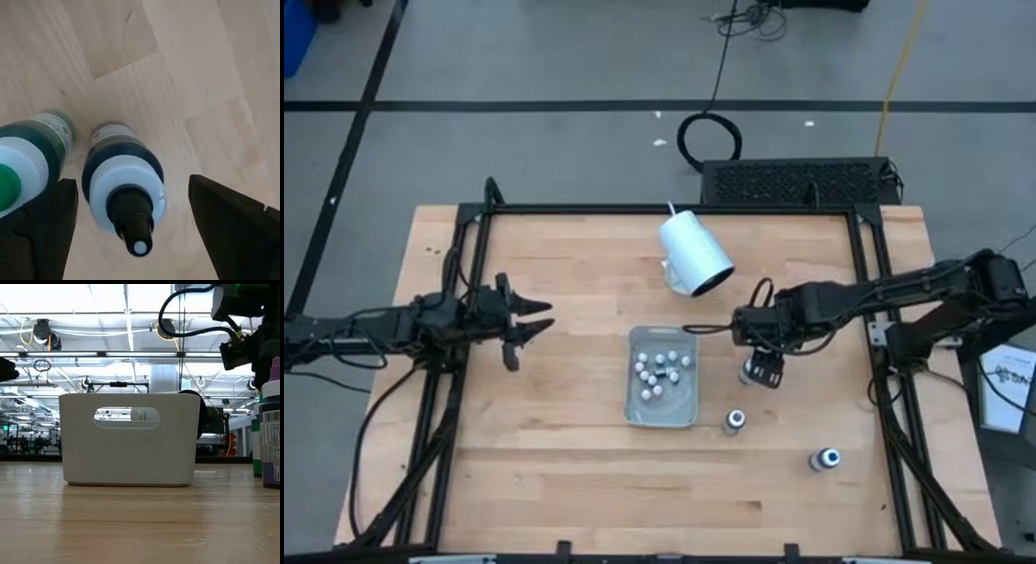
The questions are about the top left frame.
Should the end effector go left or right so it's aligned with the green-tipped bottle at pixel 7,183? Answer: Left.
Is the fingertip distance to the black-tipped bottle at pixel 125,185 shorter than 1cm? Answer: No.
